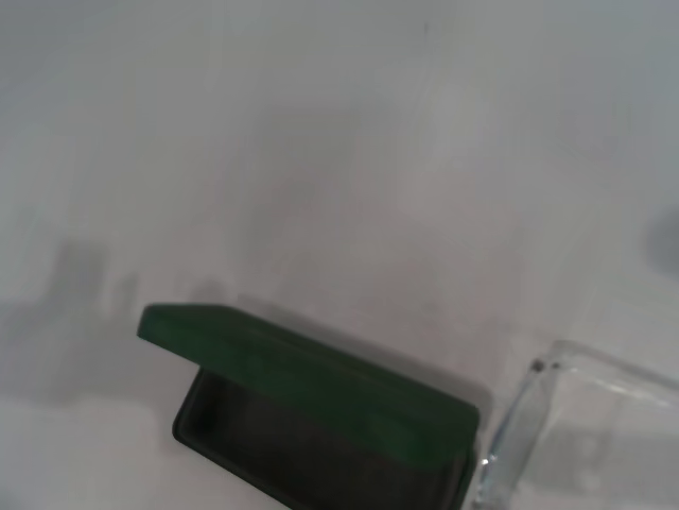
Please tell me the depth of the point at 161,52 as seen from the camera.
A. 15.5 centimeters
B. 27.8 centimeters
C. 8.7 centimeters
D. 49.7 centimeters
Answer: D
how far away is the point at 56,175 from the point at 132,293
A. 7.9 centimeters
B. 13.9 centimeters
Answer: B
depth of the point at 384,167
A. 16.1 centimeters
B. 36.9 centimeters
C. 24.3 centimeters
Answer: B
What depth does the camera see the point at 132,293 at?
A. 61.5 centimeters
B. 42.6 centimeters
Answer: B
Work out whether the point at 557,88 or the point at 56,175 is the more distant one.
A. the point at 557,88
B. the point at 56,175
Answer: B
